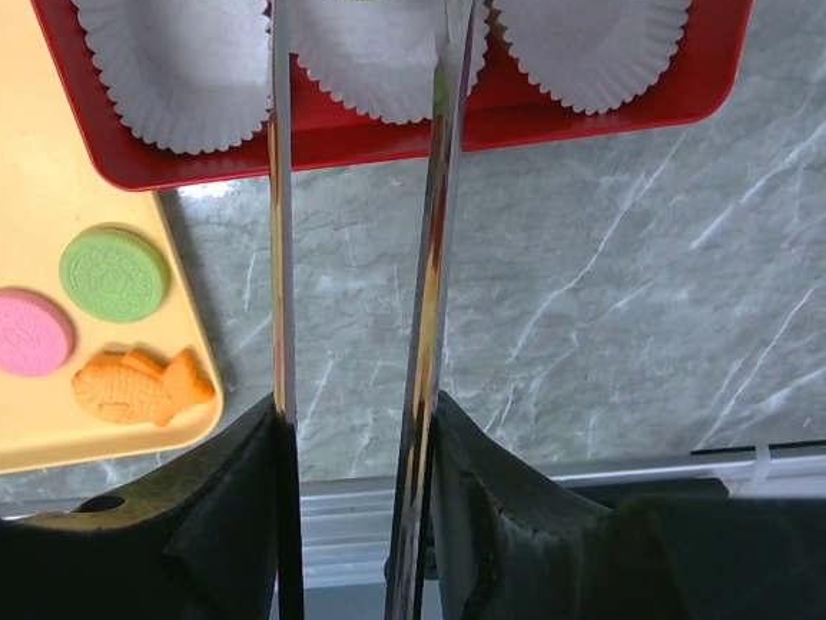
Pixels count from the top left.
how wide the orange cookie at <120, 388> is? 1.3 inches.
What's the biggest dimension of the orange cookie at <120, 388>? 2.5 inches.
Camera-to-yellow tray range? 9.0 inches.
